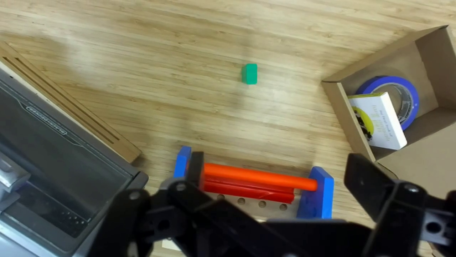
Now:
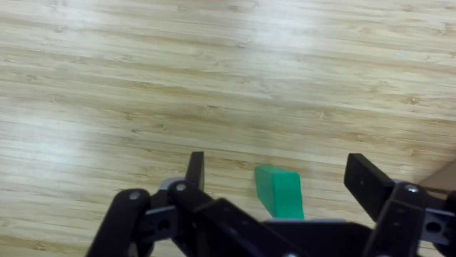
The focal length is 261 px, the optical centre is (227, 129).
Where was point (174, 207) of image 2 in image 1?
on the gripper
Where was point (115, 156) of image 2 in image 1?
[171, 56]
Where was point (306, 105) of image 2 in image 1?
[274, 34]
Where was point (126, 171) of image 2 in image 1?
[176, 64]
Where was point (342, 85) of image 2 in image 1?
[294, 23]
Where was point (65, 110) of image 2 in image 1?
[143, 28]
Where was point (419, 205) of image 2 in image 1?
on the gripper
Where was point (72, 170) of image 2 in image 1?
[148, 61]
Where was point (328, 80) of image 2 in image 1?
[287, 20]
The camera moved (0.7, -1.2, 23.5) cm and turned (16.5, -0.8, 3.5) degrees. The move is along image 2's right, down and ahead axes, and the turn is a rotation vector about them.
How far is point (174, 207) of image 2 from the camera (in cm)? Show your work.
Match in image 1: it moves with the camera, so can't triangulate
Estimated depth ≈ 11.0 cm
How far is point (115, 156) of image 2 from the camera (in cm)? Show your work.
Match in image 1: (171, 56)
Lens distortion: small
Corrected for the turn = (171, 56) rotated by (-16.5, 0.8, -3.5) degrees = (175, 136)
Shift in x = 175 − 115 = 60 px
Pixels from centre = 175 − 227 = -52 px
Depth = (focal length × move right − pixels from centre × move ahead) ÷ shift = (261 × 0.7 − (-52) × 23.5) ÷ 60 = (182.7 − (-1222)) ÷ 60 = 1404.7 ÷ 60 = 23.4 cm
